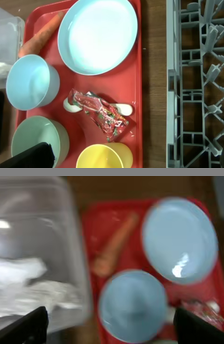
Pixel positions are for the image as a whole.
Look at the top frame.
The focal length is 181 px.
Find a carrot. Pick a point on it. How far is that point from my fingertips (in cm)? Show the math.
Where the fingertips would meet: at (135, 152), depth ~ 9.5 cm
Carrot: at (40, 33), depth ~ 41.2 cm
Forward = object depth - fingertip depth = 41.2 - 9.5 = 31.7 cm
Right of the fingertips ~ -21.9 cm
Down from the fingertips ~ -15.5 cm
Total distance = sqrt(forward**2 + right**2 + down**2) = sqrt(31.7**2 + (-21.9)**2 + (-15.5)**2) = 41.5 cm
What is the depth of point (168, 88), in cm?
23.4
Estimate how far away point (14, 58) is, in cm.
44.9
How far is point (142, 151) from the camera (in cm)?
33.3
